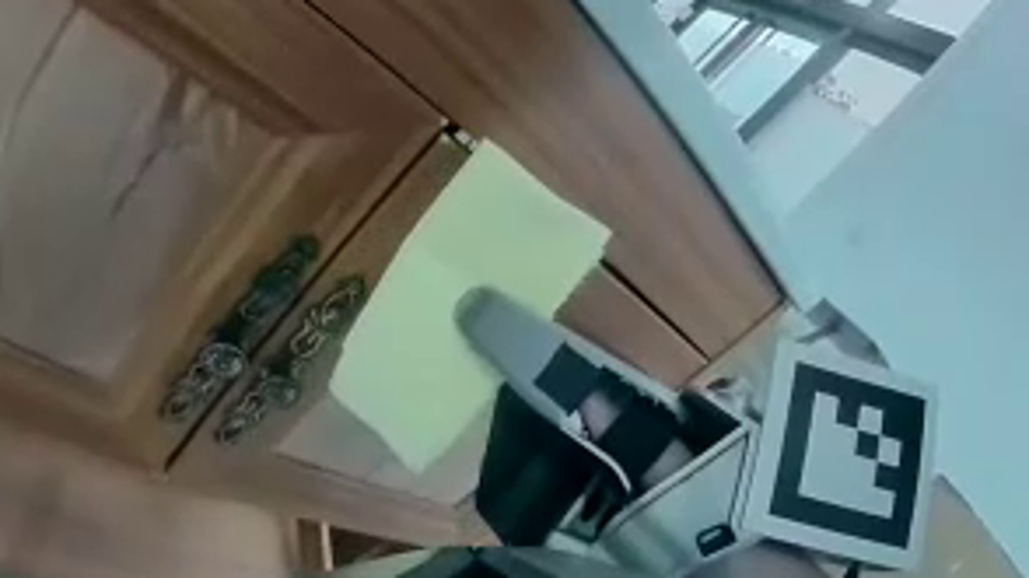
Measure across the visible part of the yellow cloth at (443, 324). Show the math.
Physical span: about 13.7 cm
Edges: (367, 423), (548, 190)
Span in the image = sqrt((548 - 367)^2 + (423 - 190)^2) = 295 px
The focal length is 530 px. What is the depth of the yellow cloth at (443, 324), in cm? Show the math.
Depth = focal length * physical span / span in the image = 530 * 13.7 / 295 = 24.6 cm
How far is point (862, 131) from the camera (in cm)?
261.3
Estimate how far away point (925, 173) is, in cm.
201.1
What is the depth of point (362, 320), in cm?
25.4
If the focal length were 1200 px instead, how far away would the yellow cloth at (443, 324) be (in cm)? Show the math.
Depth = focal length * physical span / span in the image = 1200 * 13.7 / 295 = 55.7 cm
